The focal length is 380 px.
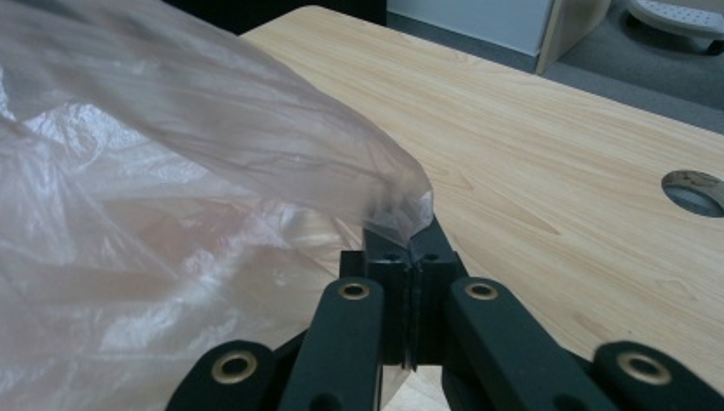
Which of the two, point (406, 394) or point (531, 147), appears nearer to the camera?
point (406, 394)

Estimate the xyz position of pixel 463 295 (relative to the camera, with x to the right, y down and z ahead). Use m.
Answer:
(0.019, 0.017, 0.070)

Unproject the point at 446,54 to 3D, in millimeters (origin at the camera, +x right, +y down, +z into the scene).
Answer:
(102, -181, 454)

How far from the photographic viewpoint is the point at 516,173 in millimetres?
316

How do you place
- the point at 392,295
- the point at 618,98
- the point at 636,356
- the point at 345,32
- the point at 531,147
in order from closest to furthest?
the point at 636,356 → the point at 392,295 → the point at 531,147 → the point at 345,32 → the point at 618,98

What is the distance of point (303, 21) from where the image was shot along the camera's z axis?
549 mm

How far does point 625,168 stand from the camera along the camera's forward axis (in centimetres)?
31.0

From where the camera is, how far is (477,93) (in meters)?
0.396

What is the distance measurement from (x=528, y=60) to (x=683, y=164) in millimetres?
1311

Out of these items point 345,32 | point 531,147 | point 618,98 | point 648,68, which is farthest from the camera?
point 648,68

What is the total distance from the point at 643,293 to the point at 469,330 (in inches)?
9.44

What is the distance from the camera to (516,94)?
15.32 inches

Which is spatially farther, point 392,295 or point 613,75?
point 613,75

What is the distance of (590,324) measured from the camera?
22.7cm

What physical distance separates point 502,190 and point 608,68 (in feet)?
4.921

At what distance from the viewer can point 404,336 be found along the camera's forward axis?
0.267 feet

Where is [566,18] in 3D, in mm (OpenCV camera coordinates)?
(748, -684, 1373)

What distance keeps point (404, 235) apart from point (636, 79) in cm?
169.4

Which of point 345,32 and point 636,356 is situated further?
point 345,32

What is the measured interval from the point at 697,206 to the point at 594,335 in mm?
146

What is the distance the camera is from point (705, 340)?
0.217 m

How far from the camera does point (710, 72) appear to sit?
53.78 inches

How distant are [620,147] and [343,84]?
279 millimetres
